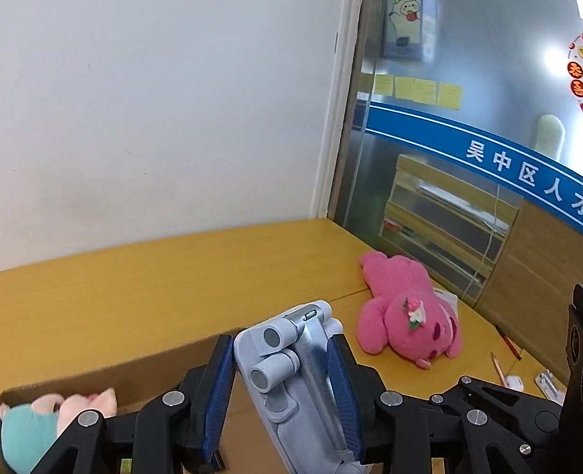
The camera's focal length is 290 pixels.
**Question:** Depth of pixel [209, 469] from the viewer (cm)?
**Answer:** Roughly 25.5 centimeters

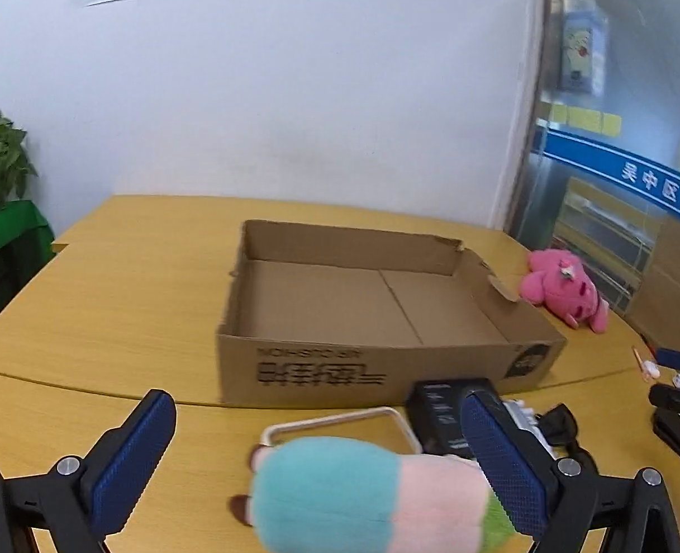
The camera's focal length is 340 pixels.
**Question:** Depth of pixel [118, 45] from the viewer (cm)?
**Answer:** Roughly 66.1 centimeters

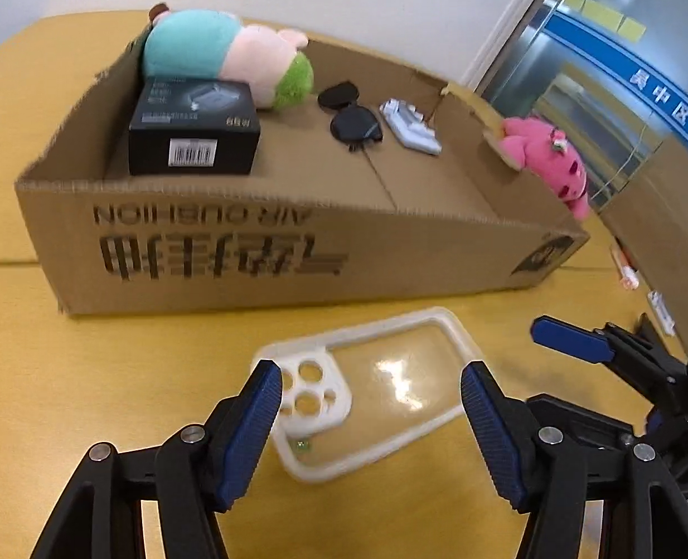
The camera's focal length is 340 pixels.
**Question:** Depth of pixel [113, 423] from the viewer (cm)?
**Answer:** Roughly 12.9 centimeters

